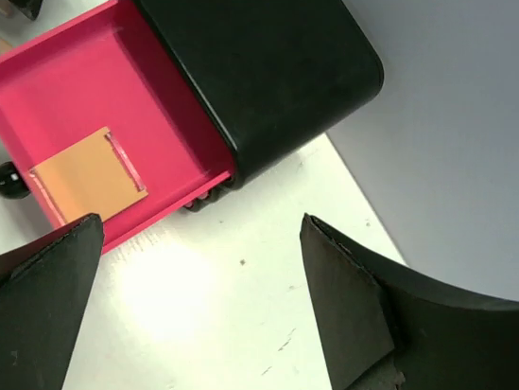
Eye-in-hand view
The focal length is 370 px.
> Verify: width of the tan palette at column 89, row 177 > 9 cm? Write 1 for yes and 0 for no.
0
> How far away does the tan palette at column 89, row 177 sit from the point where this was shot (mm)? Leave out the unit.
300
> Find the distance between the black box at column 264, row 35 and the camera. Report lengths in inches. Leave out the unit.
12.2
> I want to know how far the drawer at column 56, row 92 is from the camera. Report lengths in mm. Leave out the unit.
307
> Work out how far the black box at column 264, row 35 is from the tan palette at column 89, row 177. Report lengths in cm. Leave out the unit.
18.7
